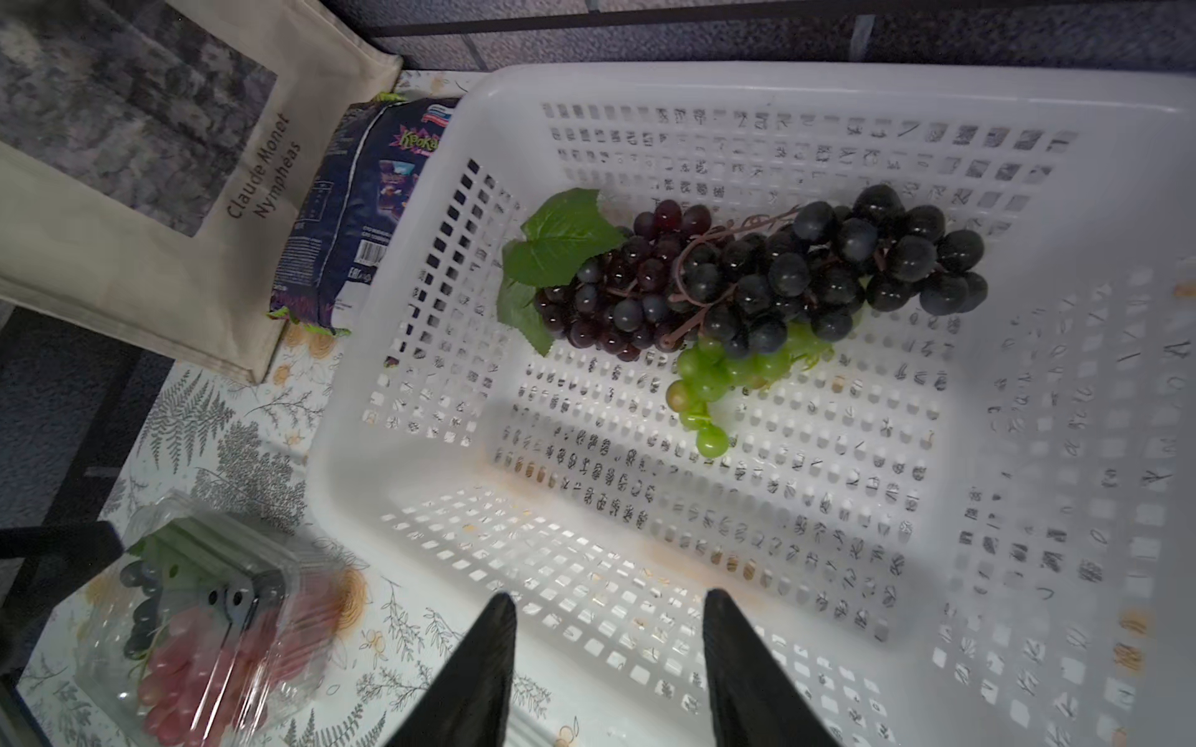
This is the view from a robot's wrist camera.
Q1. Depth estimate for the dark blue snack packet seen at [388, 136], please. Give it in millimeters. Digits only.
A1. 346

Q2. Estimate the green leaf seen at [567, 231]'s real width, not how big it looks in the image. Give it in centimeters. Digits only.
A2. 6.8

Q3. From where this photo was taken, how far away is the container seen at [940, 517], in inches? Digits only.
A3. 8.3

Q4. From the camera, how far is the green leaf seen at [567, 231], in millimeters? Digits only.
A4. 261

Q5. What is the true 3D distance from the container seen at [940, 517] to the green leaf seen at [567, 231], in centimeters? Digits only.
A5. 25.0

